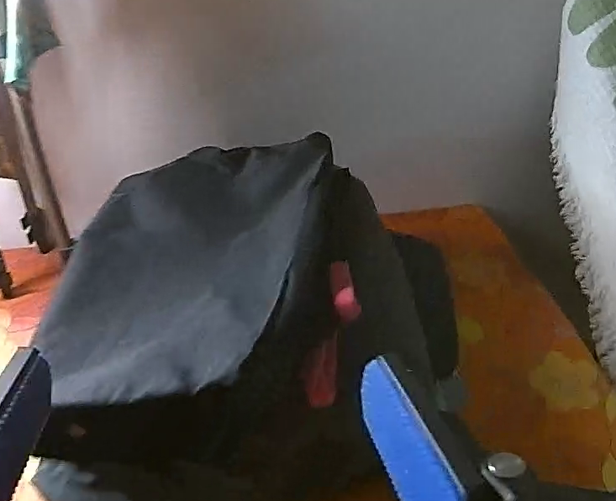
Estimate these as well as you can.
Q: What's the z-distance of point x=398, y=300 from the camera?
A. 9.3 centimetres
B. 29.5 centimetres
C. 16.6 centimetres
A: B
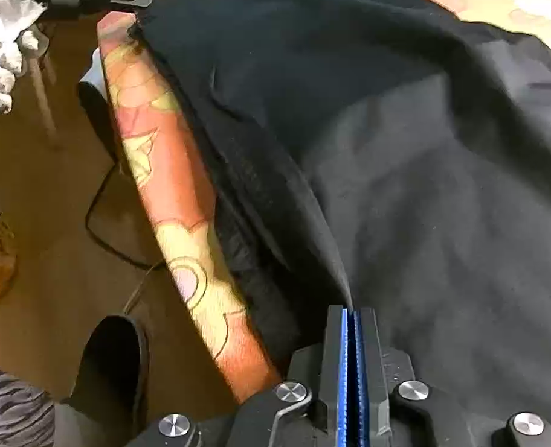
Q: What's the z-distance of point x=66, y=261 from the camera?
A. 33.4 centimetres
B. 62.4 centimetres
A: B
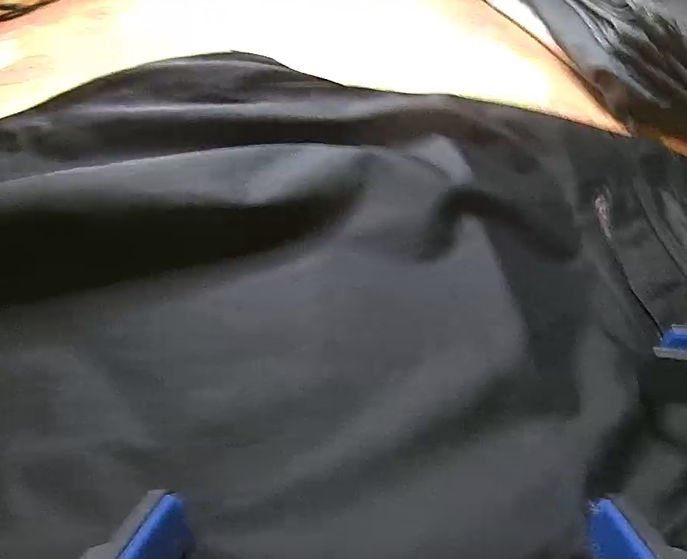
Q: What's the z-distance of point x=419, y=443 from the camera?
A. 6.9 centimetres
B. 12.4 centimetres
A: B
